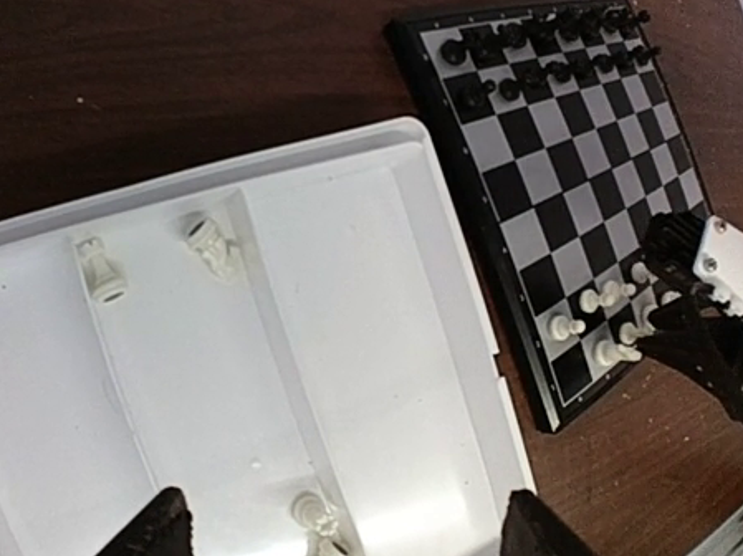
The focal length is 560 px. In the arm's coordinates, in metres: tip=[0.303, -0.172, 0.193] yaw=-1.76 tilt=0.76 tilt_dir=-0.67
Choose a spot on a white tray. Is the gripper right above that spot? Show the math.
White tray: pixel (333, 373)
Spot straight below the gripper: (199, 417)
Offset right in the image ≈ 0.070 m
Offset up in the image ≈ 0.024 m
Image right, in the arm's axes = (cos(yaw), sin(yaw)) = (cos(-1.76), sin(-1.76)) = (-0.188, -0.982)
Image up, in the arm's axes = (-sin(yaw), cos(yaw)) = (0.982, -0.188)
Move = offset right × image right + offset up × image up = 0.070 × (-0.188, -0.982) + 0.024 × (0.982, -0.188) = (0.010, -0.073) m
New position = tip + move = (0.303, -0.172) + (0.010, -0.073) = (0.313, -0.245) m
Length of the move = √(0.010² + (-0.073)²) = 0.074 m
Lined up (within 0.02 m)? 0.074 ≥ 0.02, so no
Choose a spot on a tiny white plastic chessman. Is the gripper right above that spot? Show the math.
Tiny white plastic chessman: pixel (561, 326)
Spot straight below the gripper: (199, 417)
Offset right in the image ≈ 0.220 m
Offset up in the image ≈ 0.049 m
Image right, in the arm's axes = (cos(yaw), sin(yaw)) = (cos(-1.76), sin(-1.76)) = (-0.188, -0.982)
Image up, in the arm's axes = (-sin(yaw), cos(yaw)) = (0.982, -0.188)
Move = offset right × image right + offset up × image up = 0.220 × (-0.188, -0.982) + 0.049 × (0.982, -0.188) = (0.007, -0.225) m
New position = tip + move = (0.303, -0.172) + (0.007, -0.225) = (0.310, -0.397) m
Length of the move = √(0.007² + (-0.225)²) = 0.225 m
Lined up (within 0.02 m)? 0.225 ≥ 0.02, so no
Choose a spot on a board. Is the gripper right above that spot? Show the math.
Board: pixel (561, 172)
Spot straight below the gripper: (199, 417)
Offset right in the image ≈ 0.230 m
Offset up in the image ≈ 0.154 m
Image right, in the arm's axes = (cos(yaw), sin(yaw)) = (cos(-1.76), sin(-1.76)) = (-0.188, -0.982)
Image up, in the arm's axes = (-sin(yaw), cos(yaw)) = (0.982, -0.188)
Move = offset right × image right + offset up × image up = 0.230 × (-0.188, -0.982) + 0.154 × (0.982, -0.188) = (0.108, -0.255) m
New position = tip + move = (0.303, -0.172) + (0.108, -0.255) = (0.411, -0.427) m
Length of the move = √(0.108² + (-0.255)²) = 0.277 m
Lined up (within 0.02 m)? 0.277 ≥ 0.02, so no
